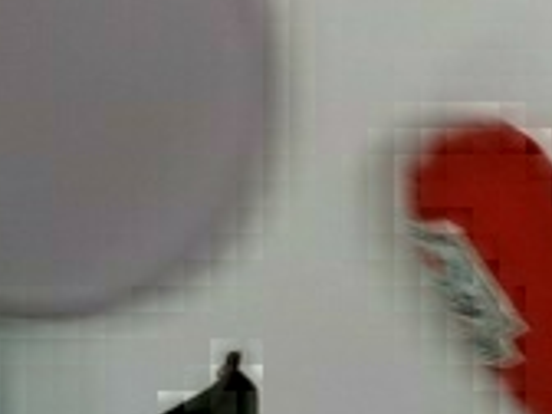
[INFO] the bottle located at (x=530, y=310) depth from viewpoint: 0.435 m
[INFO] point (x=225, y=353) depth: 0.445 m
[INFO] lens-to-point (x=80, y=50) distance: 0.418 m
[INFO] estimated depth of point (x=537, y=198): 0.438 m
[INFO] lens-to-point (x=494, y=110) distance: 0.451 m
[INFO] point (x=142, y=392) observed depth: 0.444 m
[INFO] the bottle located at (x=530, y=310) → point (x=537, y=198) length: 0.048 m
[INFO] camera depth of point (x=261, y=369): 0.444 m
